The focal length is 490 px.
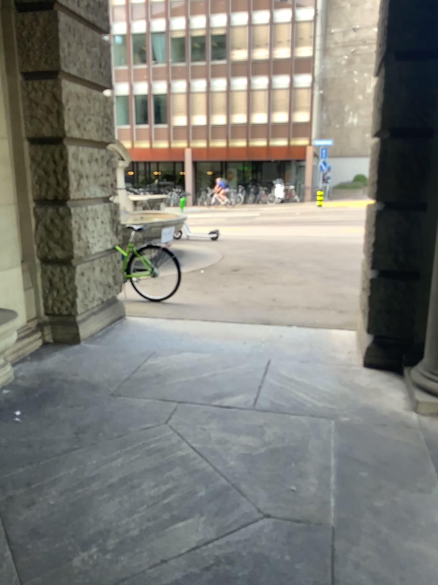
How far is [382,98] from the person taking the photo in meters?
3.65

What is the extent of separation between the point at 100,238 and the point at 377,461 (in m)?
3.24

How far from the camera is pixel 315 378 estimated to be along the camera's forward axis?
12.0ft

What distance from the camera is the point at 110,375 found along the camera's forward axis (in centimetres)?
370

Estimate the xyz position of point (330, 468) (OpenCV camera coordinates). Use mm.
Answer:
(567, 896, 2540)

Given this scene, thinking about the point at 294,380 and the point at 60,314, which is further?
the point at 60,314

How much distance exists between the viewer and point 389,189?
3652 millimetres

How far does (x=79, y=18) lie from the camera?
400cm

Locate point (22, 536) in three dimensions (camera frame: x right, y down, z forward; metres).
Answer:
(-0.81, 1.00, 2.04)

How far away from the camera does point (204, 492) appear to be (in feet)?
7.72

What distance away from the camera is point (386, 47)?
353 centimetres

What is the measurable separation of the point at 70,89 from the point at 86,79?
0.55 ft

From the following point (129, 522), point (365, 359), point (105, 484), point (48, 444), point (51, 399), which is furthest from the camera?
point (365, 359)

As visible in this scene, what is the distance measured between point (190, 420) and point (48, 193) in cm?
242

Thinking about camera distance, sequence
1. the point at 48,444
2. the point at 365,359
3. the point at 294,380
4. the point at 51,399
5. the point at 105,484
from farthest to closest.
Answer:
the point at 365,359
the point at 294,380
the point at 51,399
the point at 48,444
the point at 105,484

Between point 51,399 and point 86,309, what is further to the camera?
point 86,309

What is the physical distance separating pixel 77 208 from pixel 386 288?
2722 mm

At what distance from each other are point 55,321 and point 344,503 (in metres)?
3.09

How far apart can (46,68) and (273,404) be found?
3229 mm

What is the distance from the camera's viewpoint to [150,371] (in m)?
3.81

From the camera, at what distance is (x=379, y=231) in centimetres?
379

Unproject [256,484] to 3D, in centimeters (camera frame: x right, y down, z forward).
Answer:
(18, 93, 241)

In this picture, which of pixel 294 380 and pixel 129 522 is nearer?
pixel 129 522
